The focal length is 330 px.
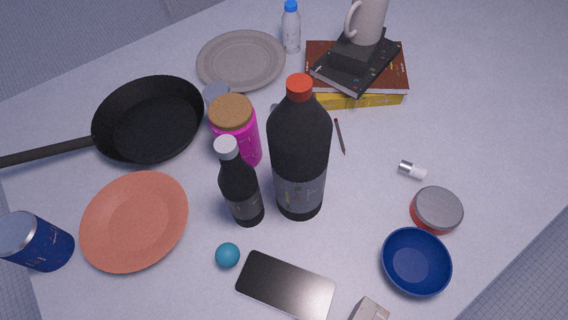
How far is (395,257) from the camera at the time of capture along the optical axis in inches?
21.91

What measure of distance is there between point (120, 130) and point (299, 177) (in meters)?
0.481

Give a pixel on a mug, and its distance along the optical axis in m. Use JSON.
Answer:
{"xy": [365, 21], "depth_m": 0.620}

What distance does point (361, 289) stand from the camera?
536 millimetres

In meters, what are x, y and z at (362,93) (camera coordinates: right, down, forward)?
(0.165, -0.140, 0.680)

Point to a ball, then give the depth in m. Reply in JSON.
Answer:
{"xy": [227, 255], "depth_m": 0.532}

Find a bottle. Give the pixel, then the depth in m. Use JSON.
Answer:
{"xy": [238, 183], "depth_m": 0.468}

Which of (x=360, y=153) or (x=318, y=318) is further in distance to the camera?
(x=360, y=153)

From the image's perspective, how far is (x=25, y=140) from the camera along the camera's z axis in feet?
2.385

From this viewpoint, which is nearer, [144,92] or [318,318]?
[318,318]

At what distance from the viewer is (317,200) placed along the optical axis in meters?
0.553

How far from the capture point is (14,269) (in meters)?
1.334

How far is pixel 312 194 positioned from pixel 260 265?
158 mm

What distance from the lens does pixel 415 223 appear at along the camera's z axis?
583 millimetres

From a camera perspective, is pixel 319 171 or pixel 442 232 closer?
pixel 319 171

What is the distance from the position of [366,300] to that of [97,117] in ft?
2.100

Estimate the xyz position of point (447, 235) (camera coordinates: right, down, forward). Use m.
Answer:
(0.289, 0.134, 0.576)

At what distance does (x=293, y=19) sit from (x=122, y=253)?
23.93 inches

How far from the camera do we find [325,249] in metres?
0.573

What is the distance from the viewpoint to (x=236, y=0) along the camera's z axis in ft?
3.180
